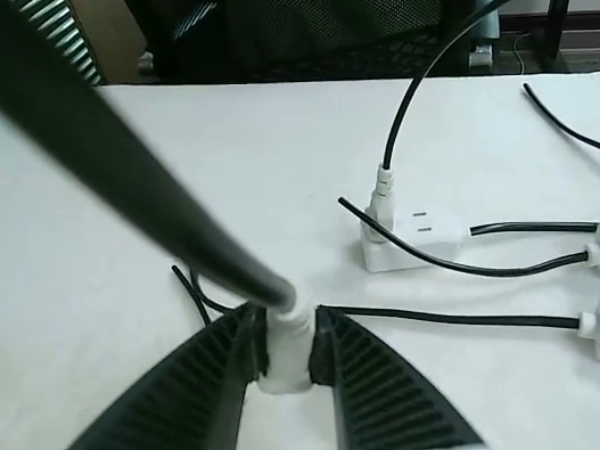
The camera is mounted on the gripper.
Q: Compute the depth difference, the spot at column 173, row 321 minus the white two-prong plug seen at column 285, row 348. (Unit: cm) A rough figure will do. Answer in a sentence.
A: Relative to the white two-prong plug seen at column 285, row 348, the spot at column 173, row 321 is further back by 14 centimeters.
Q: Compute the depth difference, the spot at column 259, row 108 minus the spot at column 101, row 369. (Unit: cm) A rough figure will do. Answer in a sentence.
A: Relative to the spot at column 101, row 369, the spot at column 259, row 108 is further back by 17 centimeters.
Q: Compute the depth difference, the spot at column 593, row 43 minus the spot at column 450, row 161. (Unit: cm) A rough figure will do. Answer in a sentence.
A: Relative to the spot at column 450, row 161, the spot at column 593, row 43 is further back by 156 centimeters.
